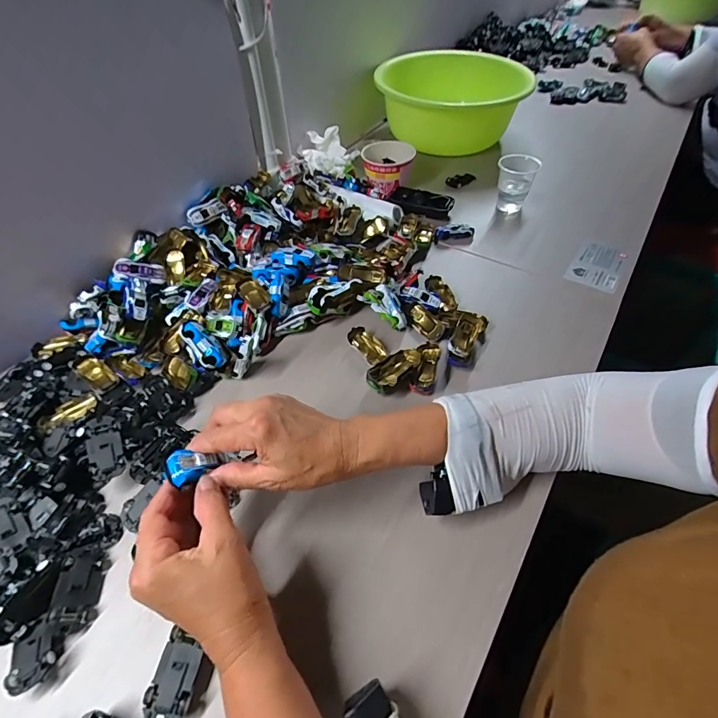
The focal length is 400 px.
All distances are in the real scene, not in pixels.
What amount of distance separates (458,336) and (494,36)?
2.236 feet

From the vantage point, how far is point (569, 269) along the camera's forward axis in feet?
1.836

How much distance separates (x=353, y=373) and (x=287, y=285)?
152 millimetres

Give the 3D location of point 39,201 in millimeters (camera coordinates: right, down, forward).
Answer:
(-558, -275, 699)

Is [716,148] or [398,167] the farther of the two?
[716,148]

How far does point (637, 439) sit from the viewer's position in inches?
11.53

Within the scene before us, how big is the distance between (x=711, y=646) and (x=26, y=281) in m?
1.000

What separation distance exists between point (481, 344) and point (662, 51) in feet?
2.450

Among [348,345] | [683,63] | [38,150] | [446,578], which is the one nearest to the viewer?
[446,578]

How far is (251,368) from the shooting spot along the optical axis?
494 millimetres

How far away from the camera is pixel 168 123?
66.0cm

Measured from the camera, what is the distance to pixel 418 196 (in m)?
0.667

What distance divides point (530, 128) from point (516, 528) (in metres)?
0.751

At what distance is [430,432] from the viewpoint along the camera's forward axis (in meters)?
0.336

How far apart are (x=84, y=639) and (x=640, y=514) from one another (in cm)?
55.4

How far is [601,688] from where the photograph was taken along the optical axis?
208mm

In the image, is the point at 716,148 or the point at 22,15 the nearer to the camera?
the point at 22,15

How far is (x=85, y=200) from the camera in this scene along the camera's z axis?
0.725m

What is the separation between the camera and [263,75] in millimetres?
610

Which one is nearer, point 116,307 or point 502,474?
point 502,474

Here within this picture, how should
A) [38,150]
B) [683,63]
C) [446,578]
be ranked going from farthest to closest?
[683,63], [38,150], [446,578]

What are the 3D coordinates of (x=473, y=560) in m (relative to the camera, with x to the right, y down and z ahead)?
(0.098, 0.173, 0.344)

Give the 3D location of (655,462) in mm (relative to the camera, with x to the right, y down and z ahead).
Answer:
(218, 76, 294)
